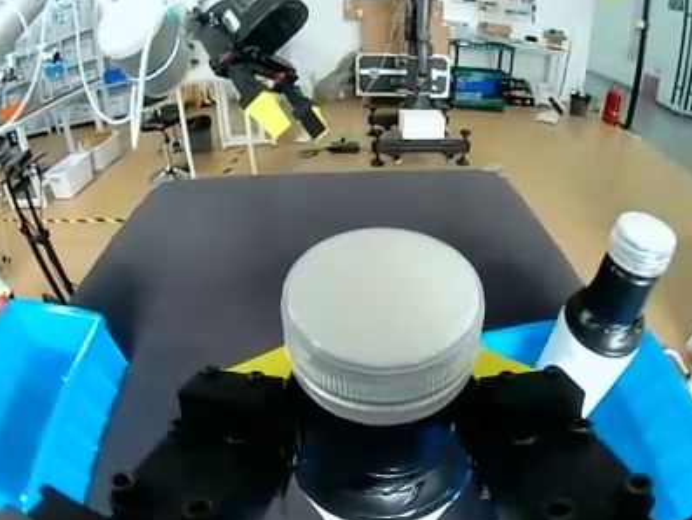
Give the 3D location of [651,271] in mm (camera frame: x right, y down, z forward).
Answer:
(161, 12, 148)

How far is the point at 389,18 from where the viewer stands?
3181mm

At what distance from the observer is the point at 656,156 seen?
250.0 centimetres

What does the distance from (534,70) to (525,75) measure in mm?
141

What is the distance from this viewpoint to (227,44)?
32.1 cm

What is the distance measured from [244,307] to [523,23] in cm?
456.8

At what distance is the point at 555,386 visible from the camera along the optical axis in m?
0.075

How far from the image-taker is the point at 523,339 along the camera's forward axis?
275 millimetres

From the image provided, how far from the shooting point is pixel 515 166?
2356 millimetres

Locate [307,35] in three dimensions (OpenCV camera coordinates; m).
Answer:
(-0.491, -2.396, 3.466)

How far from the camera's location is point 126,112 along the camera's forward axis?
3.654m

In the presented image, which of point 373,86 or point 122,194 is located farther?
point 373,86

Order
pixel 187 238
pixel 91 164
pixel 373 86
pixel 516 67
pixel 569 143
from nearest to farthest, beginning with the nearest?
1. pixel 187 238
2. pixel 91 164
3. pixel 569 143
4. pixel 373 86
5. pixel 516 67

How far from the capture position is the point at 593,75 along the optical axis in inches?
135.43

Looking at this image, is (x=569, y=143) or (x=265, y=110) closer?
(x=265, y=110)

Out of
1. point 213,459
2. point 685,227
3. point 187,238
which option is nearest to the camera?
point 213,459

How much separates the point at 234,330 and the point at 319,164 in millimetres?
2231

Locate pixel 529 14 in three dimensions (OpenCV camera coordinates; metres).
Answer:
(2.089, -2.858, 3.230)

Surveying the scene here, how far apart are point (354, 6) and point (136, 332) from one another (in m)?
3.942

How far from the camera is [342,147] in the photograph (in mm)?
2671

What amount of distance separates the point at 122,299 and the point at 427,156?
2370mm

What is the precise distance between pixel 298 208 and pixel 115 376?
37.1 centimetres
